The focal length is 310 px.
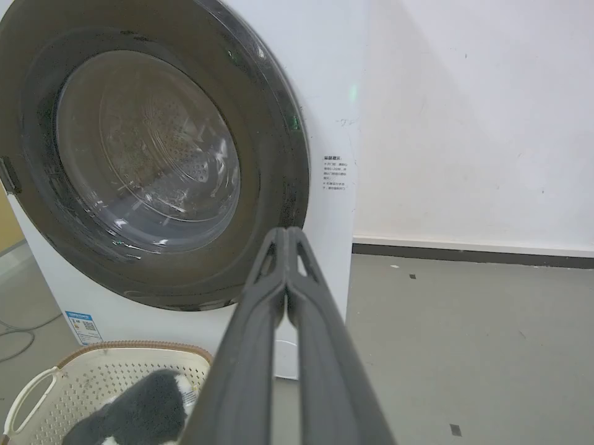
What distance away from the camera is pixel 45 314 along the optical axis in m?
0.823

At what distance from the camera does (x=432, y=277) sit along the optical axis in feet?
3.105

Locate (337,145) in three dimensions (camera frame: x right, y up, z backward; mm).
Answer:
(50, 95, -379)

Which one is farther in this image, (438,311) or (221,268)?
(438,311)

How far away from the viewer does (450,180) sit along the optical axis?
0.890 m

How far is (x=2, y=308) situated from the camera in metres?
0.844

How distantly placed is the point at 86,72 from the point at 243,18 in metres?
0.234

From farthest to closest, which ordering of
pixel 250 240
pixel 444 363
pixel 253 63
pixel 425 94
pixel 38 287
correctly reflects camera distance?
pixel 38 287, pixel 425 94, pixel 444 363, pixel 250 240, pixel 253 63

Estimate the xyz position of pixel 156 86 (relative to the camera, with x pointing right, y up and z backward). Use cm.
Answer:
(-19.1, 18.6, -40.1)

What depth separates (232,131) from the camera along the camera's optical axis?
367mm

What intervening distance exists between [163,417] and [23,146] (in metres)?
0.468

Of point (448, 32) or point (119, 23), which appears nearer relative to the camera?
point (119, 23)

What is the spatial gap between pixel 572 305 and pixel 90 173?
117.5 cm

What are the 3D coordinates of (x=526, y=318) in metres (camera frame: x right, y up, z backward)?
(0.584, -0.245, -0.789)

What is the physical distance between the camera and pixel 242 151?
1.229 ft

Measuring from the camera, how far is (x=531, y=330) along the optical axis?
756 millimetres

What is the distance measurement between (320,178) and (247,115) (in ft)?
0.401

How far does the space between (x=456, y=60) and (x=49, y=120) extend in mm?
856

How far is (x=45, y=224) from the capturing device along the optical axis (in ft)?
1.568

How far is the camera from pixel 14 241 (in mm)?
1007

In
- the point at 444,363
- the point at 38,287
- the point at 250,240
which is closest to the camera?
the point at 250,240

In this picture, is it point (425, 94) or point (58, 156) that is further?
point (425, 94)

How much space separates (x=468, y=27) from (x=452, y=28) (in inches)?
1.35
